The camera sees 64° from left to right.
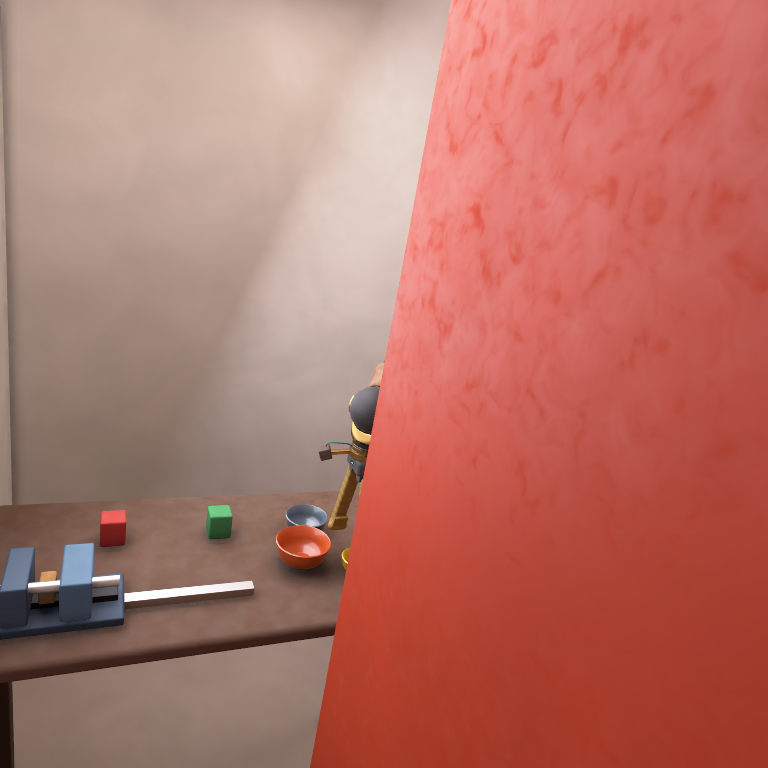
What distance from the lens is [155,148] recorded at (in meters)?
2.036

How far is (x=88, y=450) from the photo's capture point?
7.611ft

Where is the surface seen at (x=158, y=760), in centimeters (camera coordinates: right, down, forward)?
(-62.7, 104.6, 172.0)

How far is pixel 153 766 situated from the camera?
1.701 meters

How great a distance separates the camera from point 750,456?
0.355 meters

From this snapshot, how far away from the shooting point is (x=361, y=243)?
7.936 feet

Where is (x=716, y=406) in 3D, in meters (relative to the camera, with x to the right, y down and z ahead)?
(0.202, 0.014, 0.376)

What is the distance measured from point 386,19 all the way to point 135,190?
104.7cm

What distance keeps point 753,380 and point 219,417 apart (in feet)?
7.499

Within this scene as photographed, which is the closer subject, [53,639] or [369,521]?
[369,521]

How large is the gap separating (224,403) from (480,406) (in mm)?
1977

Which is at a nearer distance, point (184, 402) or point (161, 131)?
point (161, 131)

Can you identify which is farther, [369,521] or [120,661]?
[120,661]

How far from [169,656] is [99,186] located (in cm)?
155.9

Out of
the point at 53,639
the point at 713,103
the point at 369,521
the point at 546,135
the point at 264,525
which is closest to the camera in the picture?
the point at 713,103

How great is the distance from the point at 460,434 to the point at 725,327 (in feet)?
1.032

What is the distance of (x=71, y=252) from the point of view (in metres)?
2.057

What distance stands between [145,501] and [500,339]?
45.97 inches

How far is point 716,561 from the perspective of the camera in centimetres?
37.3

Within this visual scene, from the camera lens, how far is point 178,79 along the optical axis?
6.525ft

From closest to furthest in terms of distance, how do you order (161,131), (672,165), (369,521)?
(672,165) → (369,521) → (161,131)

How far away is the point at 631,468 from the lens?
17.13 inches

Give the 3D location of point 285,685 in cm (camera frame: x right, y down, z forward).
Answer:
(-32.4, 99.3, 203.7)
